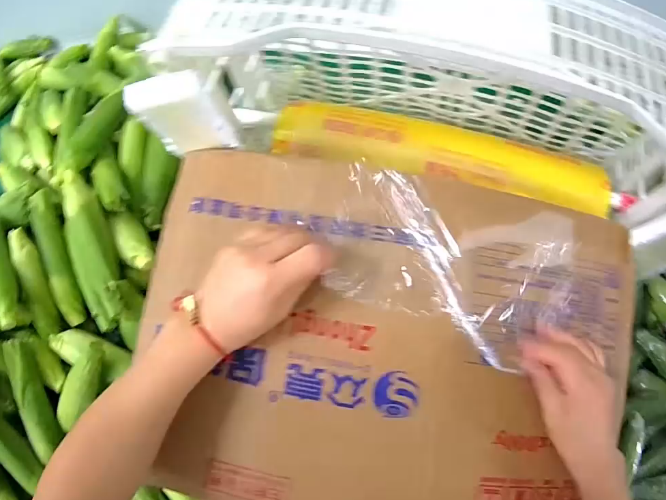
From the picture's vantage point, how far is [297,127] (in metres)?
0.470

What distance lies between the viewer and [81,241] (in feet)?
1.866

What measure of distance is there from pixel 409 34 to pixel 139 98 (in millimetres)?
227

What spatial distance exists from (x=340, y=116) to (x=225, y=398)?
0.335 metres

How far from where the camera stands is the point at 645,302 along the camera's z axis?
0.583m

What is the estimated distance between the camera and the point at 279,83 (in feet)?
1.789

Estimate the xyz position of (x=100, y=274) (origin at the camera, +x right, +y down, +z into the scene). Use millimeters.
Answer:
(-347, 34, 559)

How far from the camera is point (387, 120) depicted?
1.603 feet

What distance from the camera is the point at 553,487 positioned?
1.006 feet

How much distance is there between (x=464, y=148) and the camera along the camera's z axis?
0.458 metres

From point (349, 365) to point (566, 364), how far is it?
0.605 ft

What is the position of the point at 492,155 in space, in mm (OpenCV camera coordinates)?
(183, -110, 453)

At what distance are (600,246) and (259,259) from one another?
0.334 meters

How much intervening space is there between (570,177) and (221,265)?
0.393m

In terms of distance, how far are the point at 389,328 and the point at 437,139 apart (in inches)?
9.41

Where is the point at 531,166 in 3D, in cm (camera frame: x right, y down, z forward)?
(22.9, -9.9, 44.3)

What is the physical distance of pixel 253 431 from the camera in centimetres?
33.1

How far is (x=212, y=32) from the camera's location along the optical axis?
29.6 cm
